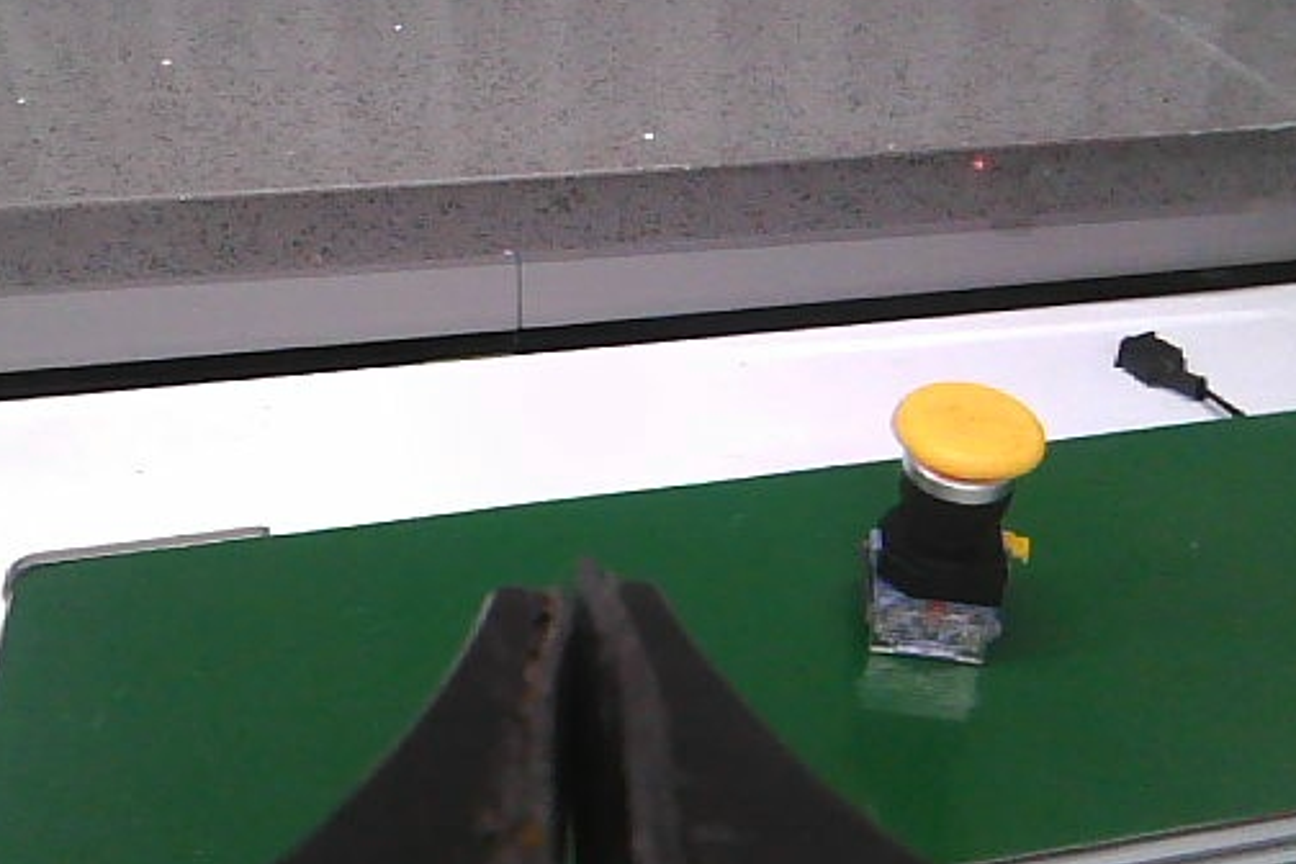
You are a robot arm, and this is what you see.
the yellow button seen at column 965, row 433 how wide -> around 3.6 centimeters
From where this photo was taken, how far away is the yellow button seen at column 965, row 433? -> around 32.1 centimeters
